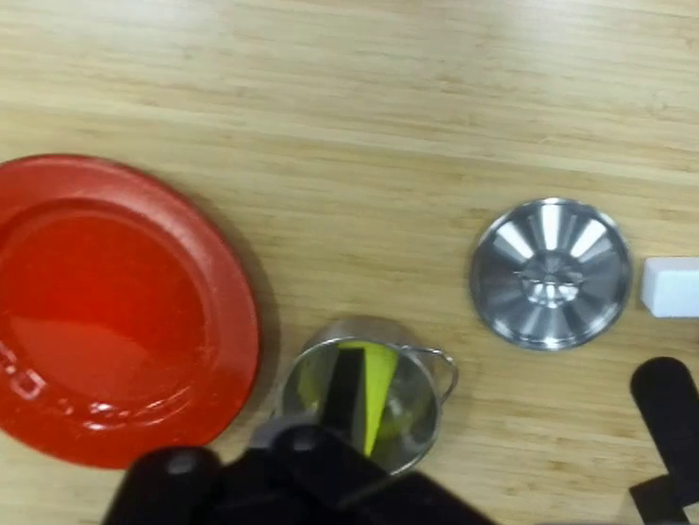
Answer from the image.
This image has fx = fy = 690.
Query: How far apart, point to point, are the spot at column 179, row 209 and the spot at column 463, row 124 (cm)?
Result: 20.8 cm.
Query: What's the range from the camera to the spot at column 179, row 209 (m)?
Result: 0.507 m.
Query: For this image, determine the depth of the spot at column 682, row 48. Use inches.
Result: 17.4 in.
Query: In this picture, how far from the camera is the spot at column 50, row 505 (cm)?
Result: 63.6 cm.
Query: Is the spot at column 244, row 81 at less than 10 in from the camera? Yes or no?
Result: No.
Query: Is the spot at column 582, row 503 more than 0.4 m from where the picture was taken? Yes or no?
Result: Yes.
